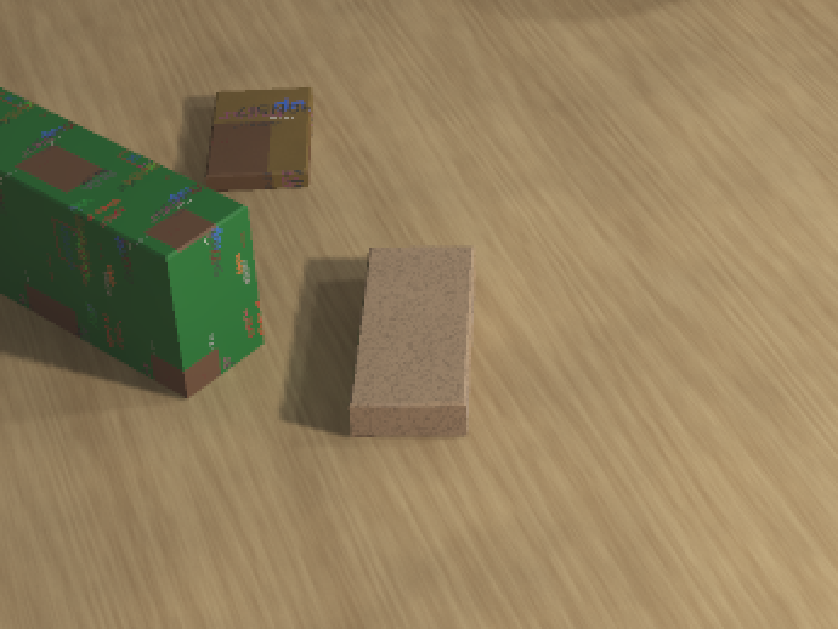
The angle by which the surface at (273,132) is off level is 0 degrees.
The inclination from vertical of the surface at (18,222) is 0 degrees.
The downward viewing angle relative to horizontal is 39 degrees.
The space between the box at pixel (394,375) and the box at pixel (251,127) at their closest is 5.9 cm.
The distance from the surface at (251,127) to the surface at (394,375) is 16.2 cm.
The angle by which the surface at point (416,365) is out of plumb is 90 degrees.
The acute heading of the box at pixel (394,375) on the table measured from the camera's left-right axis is 87 degrees.
